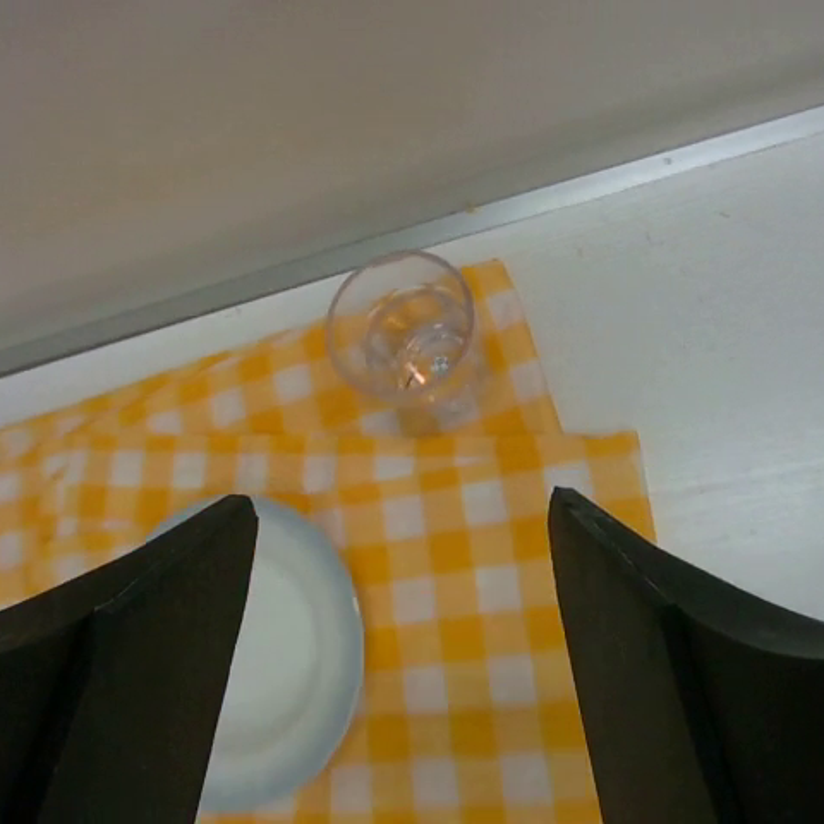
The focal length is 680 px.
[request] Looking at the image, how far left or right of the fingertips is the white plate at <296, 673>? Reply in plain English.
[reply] The side offset from the fingertips to the white plate at <296, 673> works out to 7 centimetres to the left.
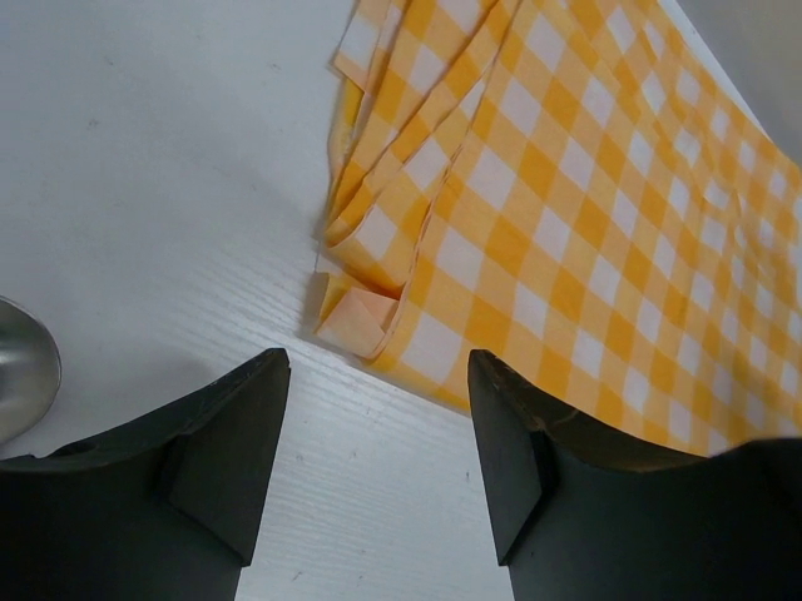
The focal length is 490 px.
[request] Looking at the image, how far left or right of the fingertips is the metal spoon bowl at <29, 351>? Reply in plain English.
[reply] The side offset from the fingertips to the metal spoon bowl at <29, 351> works out to 10 centimetres to the left.
